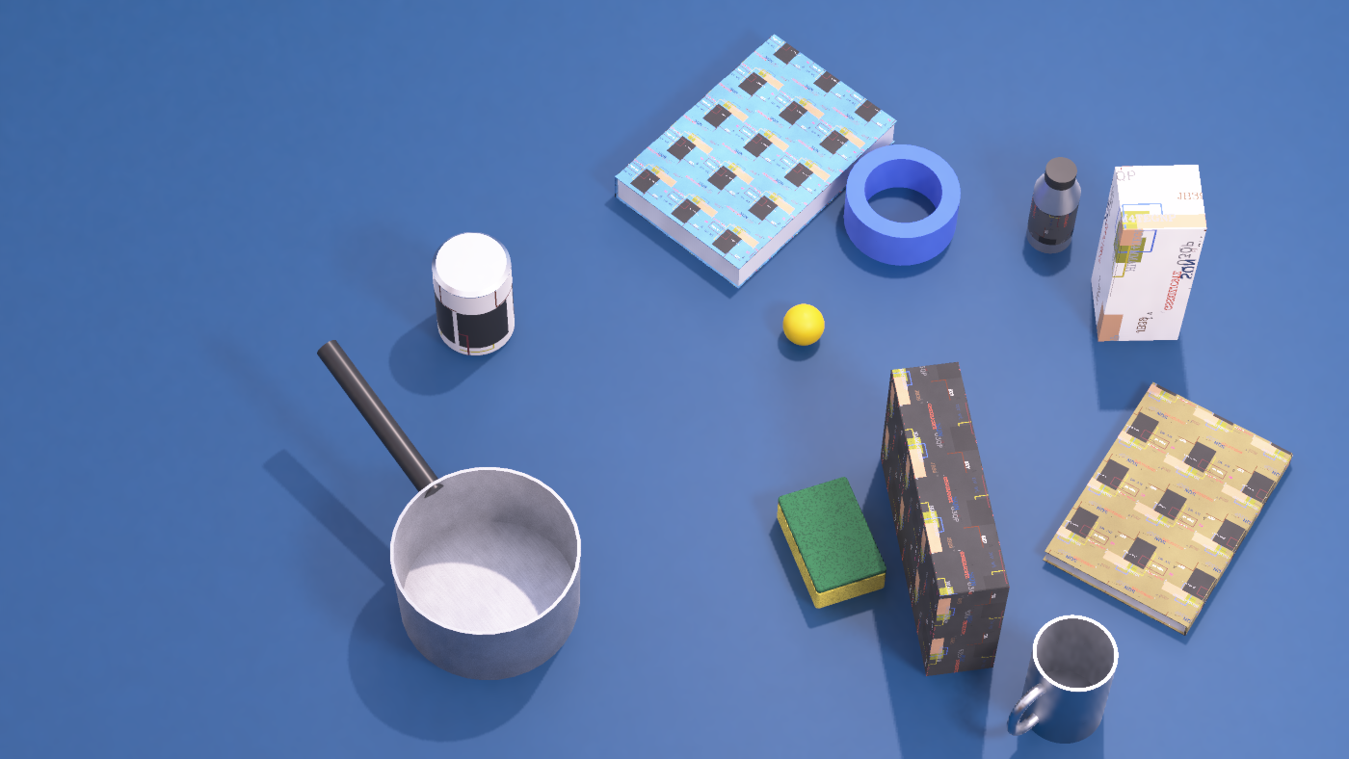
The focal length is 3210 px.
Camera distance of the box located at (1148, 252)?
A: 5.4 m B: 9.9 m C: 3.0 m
C
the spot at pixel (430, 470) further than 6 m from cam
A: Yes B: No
B
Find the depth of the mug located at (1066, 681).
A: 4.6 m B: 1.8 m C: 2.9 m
C
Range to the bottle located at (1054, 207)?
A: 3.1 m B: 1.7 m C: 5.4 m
A
